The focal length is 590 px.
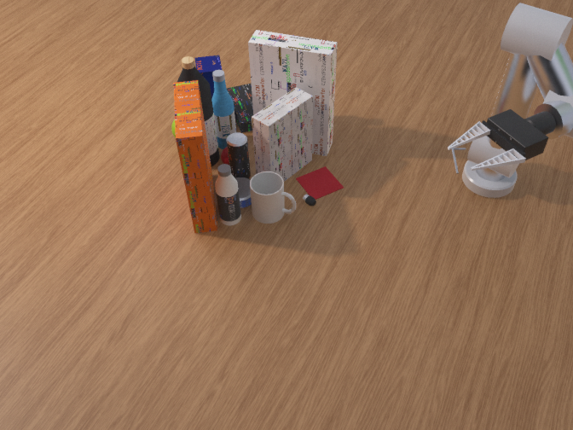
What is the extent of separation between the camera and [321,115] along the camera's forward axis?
153.8 centimetres

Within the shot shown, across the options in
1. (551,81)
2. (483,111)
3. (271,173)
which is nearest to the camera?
(551,81)

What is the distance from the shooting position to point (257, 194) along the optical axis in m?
1.40

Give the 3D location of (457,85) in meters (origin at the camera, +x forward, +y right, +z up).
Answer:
(1.846, 0.534, 0.404)

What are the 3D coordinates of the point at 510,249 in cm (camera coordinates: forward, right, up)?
(140.0, 53.1, -8.2)

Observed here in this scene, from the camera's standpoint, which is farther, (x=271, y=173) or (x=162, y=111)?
(x=162, y=111)

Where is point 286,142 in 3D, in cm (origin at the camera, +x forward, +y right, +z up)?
(148.2, 0.1, 18.2)

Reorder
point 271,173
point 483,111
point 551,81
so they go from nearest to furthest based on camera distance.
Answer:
point 551,81 < point 271,173 < point 483,111

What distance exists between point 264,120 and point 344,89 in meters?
0.53

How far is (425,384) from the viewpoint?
117.3 centimetres

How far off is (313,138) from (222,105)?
0.26m

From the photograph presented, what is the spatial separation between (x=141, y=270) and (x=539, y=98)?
127.6 cm

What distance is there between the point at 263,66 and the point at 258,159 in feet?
0.75

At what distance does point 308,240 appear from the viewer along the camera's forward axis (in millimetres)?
1432

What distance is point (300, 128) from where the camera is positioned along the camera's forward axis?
1498 mm

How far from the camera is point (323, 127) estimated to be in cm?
156.4

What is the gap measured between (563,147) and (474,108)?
0.900ft

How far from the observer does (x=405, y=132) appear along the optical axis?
169.7 centimetres

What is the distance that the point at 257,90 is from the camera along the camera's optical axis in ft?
5.06

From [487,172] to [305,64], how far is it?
1.744 feet

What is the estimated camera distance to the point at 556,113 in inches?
47.83

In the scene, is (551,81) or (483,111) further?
(483,111)
